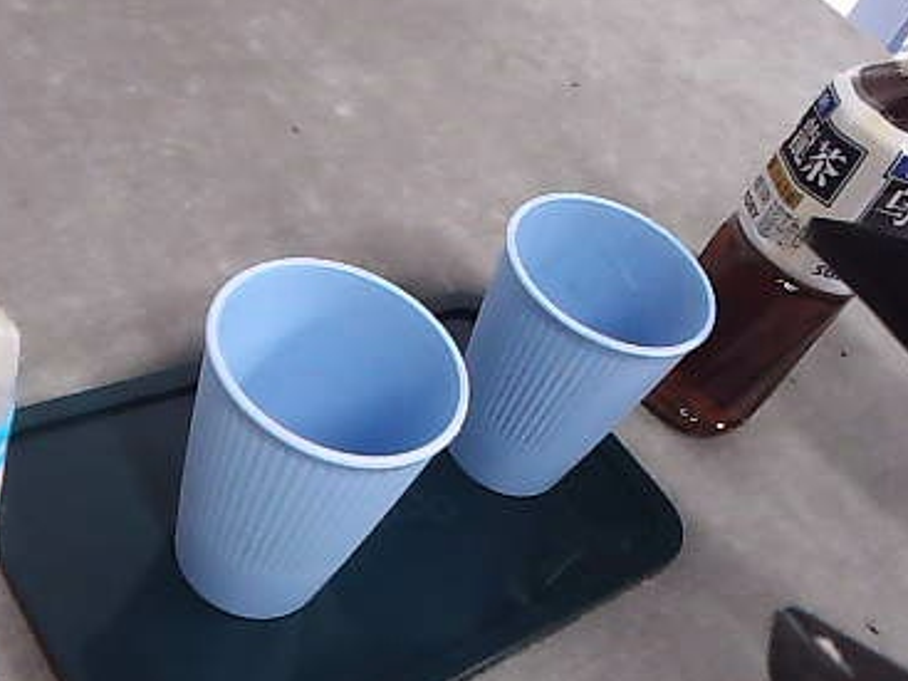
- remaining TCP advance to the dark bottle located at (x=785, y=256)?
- 13.9in
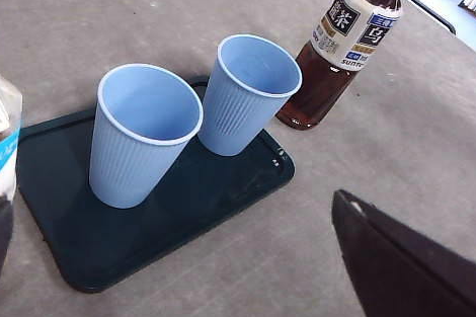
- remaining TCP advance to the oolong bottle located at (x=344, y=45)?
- 13.8in
